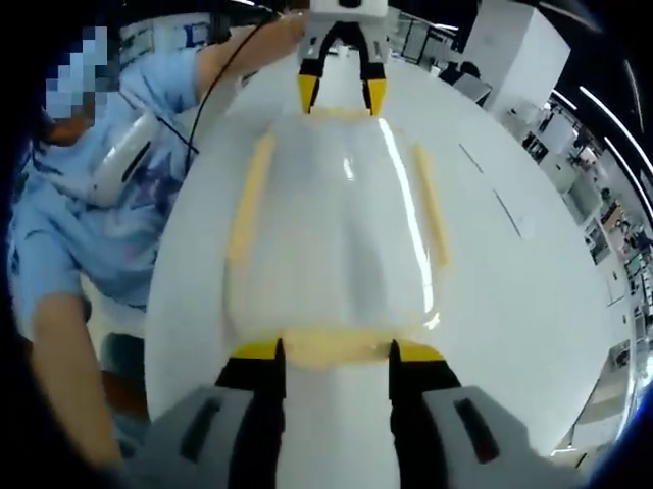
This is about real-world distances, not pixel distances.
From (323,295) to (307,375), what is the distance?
7.2cm

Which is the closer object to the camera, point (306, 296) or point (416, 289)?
point (306, 296)

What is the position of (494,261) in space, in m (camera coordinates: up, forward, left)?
(-0.019, 0.255, -0.228)

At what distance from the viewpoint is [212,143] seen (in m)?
0.301

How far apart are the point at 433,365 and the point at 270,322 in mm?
133

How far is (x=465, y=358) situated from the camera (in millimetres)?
180

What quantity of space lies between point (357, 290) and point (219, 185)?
225 mm

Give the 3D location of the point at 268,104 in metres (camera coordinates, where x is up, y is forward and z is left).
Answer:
(0.334, 0.399, 0.161)

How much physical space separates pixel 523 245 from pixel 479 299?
19.6 centimetres

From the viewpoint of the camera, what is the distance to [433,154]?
37.1cm

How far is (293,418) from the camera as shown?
0.447 feet

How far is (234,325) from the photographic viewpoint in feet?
0.558

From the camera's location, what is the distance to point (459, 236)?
0.265 m

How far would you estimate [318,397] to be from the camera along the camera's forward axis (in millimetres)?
150

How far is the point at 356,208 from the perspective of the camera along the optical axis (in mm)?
231

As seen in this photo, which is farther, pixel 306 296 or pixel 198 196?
pixel 198 196

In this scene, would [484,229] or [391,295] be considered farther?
[484,229]

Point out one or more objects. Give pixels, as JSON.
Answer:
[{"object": "light blue shirt", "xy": [92, 204]}, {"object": "latch", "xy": [337, 359]}]
